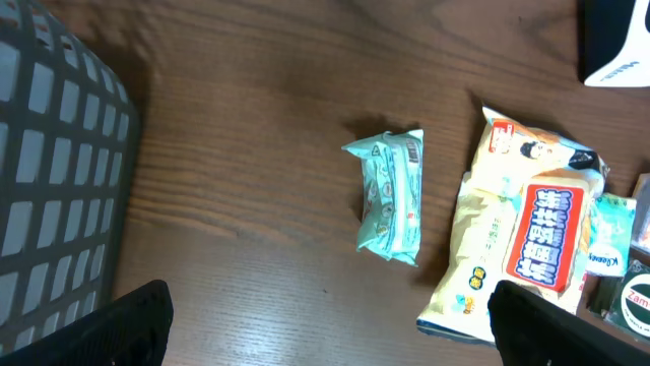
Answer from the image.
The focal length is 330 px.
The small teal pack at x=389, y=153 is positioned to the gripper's right.
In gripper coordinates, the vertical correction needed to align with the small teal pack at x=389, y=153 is 1.1 inches down.
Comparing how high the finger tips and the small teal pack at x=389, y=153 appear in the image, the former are lower.
